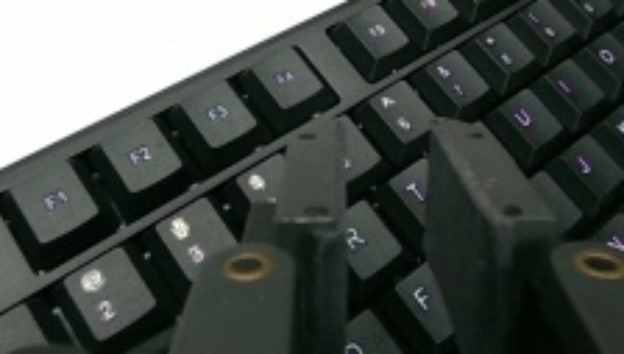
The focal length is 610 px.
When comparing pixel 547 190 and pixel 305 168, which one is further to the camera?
pixel 547 190

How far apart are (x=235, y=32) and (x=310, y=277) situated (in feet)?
0.383

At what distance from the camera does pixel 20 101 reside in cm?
15.3

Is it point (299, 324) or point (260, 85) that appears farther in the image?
point (260, 85)

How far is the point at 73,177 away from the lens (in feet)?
0.405

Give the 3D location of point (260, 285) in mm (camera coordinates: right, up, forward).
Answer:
(-5, -11, 64)

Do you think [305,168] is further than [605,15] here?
No

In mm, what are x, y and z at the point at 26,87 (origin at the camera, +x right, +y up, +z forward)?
(-73, 23, 155)

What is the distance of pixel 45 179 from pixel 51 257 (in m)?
0.016

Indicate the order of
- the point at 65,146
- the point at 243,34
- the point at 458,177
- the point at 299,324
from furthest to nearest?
1. the point at 243,34
2. the point at 65,146
3. the point at 458,177
4. the point at 299,324

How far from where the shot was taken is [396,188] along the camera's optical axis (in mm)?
135

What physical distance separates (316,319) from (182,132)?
2.86 inches

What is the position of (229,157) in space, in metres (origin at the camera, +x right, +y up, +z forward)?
(-0.018, 0.004, 0.133)

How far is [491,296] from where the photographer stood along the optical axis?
77 millimetres

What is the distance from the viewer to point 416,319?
12.4cm

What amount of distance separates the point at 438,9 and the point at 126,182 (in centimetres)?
9.2

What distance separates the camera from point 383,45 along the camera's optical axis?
150 mm

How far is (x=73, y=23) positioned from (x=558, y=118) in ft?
0.437

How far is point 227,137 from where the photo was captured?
0.433 ft

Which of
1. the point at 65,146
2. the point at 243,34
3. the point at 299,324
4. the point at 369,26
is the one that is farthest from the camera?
the point at 243,34

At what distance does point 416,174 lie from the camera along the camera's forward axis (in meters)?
0.138

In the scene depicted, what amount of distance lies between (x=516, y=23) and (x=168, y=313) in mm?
118

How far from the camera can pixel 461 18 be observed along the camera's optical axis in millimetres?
161
